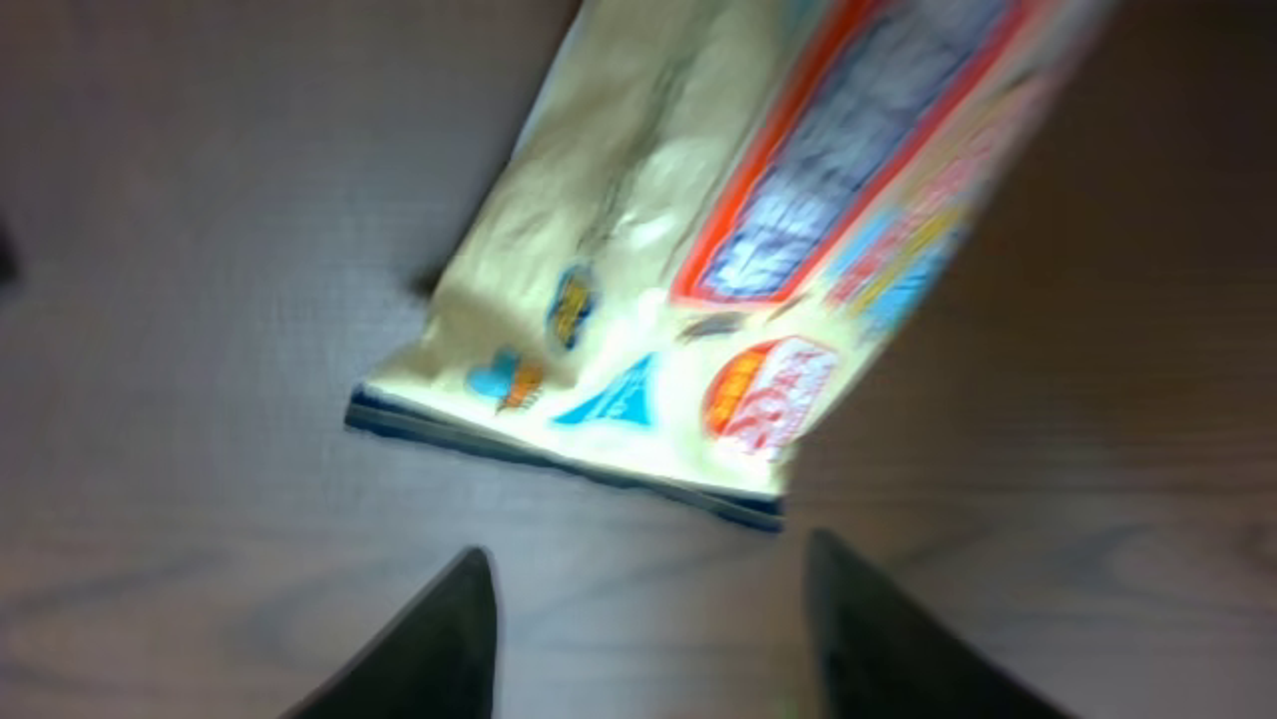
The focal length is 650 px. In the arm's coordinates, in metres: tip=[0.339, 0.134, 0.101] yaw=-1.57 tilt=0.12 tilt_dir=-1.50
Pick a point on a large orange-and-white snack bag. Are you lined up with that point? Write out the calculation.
Large orange-and-white snack bag: pixel (769, 142)
Spot straight below the gripper: (601, 400)
Offset right in the image ~ 0.032 m
Offset up in the image ~ 0.057 m
Image right, in the arm's axes = (cos(yaw), sin(yaw)) = (cos(-1.57), sin(-1.57)) = (0.001, -1.000)
Image up, in the arm's axes = (-sin(yaw), cos(yaw)) = (1.000, 0.001)
Move = offset right * image right + offset up * image up = 0.032 * (0.001, -1.000) + 0.057 * (1.000, 0.001) = (0.057, -0.032) m
New position = tip + move = (0.339, 0.134) + (0.057, -0.032) = (0.396, 0.102) m
Distance to move = sqrt(0.057**2 + (-0.032)**2) = 0.065 m
Lined up (within 0.02 m)? 0.065 >= 0.02, so no
